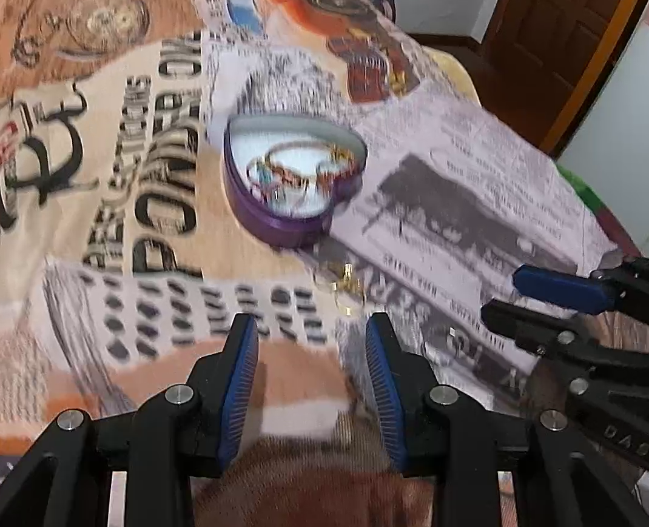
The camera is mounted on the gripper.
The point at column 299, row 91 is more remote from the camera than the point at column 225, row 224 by 84 millimetres.
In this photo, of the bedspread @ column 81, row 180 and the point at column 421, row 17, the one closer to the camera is the bedspread @ column 81, row 180.
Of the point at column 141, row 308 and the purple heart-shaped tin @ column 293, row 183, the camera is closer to the point at column 141, row 308.
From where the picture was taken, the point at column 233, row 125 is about 249 millimetres away.
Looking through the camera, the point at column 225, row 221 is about 237 millimetres away.
